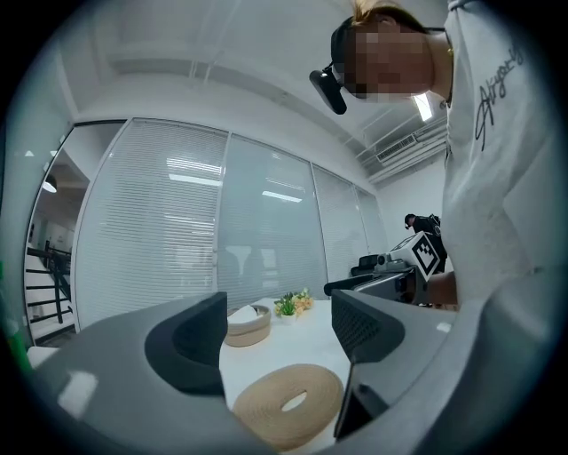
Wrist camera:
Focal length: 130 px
estimated depth of the box located at (x=248, y=327): 0.35 m
point (x=256, y=149) depth: 1.30 m
closer one (point (x=404, y=198), point (x=236, y=319)): point (x=236, y=319)
point (x=390, y=240) camera range: 2.52 m
nearest to cam (point (x=264, y=147)|point (x=308, y=179)): point (x=264, y=147)
point-to-point distance the box located at (x=248, y=327)–point (x=264, y=147): 1.59 m
point (x=354, y=220) camera depth: 1.94 m
3D distance between point (x=404, y=198) and point (x=354, y=220): 1.78 m
